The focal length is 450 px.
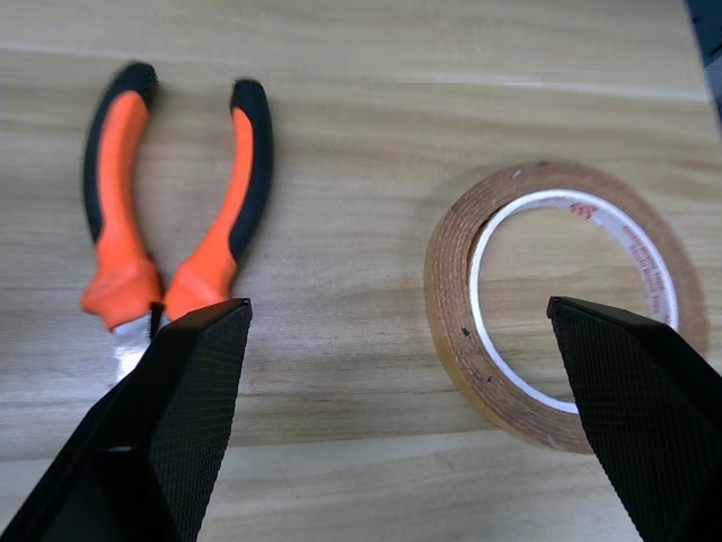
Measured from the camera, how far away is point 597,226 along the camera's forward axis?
199 mm

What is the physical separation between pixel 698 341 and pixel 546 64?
142 mm

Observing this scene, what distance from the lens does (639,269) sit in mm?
197

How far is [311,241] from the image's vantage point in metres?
0.171

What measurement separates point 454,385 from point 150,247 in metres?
0.122

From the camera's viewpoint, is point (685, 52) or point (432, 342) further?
point (685, 52)

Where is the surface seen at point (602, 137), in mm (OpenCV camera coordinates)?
(117, -64, 209)

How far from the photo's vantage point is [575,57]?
21.9 cm

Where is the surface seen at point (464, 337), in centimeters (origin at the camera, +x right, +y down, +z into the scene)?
(4.0, 2.4, 16.5)

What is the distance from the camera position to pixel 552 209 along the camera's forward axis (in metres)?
0.197

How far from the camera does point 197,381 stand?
0.234ft

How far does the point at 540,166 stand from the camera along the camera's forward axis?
7.65 inches

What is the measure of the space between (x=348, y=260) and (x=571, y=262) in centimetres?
9.7

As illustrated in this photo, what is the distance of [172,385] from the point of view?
0.208 ft

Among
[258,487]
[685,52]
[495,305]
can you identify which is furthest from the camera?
[685,52]

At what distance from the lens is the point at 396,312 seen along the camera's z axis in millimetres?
170

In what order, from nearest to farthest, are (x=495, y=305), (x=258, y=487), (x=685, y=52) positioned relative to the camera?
(x=258, y=487) < (x=495, y=305) < (x=685, y=52)

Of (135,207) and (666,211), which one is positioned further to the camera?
(666,211)

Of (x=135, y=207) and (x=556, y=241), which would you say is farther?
(x=556, y=241)

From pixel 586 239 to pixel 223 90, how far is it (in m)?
0.167

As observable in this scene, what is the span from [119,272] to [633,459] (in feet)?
0.465

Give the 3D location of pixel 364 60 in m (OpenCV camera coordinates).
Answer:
(0.004, -0.092, 0.194)

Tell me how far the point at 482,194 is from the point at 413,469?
0.361 ft
